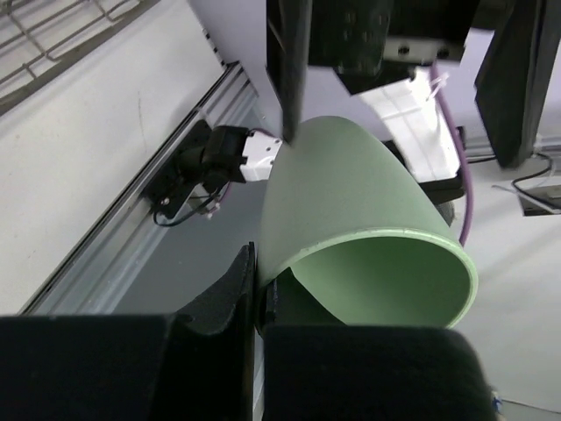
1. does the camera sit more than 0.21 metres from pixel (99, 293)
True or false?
True.
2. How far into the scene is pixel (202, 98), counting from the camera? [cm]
66.2
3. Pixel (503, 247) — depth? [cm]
103.4
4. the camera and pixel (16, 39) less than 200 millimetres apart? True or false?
False.
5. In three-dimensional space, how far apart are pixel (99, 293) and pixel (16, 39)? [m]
0.326
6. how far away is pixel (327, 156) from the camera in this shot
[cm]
13.6
